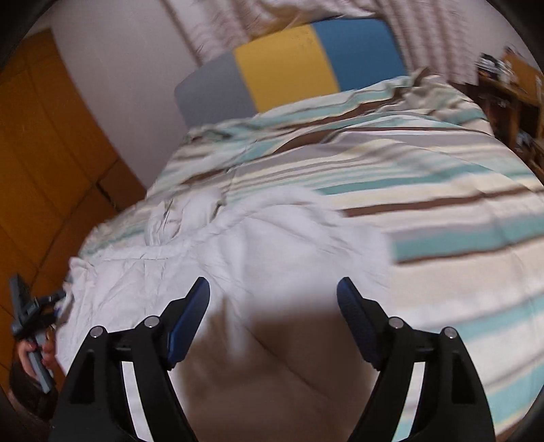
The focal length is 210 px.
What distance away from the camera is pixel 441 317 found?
0.135 m

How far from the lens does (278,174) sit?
37.5cm

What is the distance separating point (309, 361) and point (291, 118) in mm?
838

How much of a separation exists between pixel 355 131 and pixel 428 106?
488 millimetres

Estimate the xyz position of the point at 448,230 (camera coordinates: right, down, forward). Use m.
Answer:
(0.213, 0.004, 0.187)

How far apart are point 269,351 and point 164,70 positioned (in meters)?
1.510

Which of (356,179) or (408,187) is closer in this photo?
(408,187)

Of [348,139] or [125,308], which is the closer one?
[125,308]

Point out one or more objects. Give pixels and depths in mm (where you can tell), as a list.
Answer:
- jacket (237, 252): 255 mm
- orange-brown wooden wardrobe (40, 152)
- headboard (289, 71): 720 mm

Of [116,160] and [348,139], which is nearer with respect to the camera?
[348,139]

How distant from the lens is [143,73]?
91.0 cm

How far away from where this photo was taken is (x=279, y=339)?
17.5 centimetres

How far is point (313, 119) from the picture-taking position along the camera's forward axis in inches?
29.58

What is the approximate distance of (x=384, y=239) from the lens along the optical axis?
0.722 feet

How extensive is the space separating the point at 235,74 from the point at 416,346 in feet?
3.409

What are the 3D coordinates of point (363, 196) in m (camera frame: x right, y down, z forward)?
(0.131, -0.043, 0.277)

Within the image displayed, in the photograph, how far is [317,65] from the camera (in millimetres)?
687

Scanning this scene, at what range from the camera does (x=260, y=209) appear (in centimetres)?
28.9
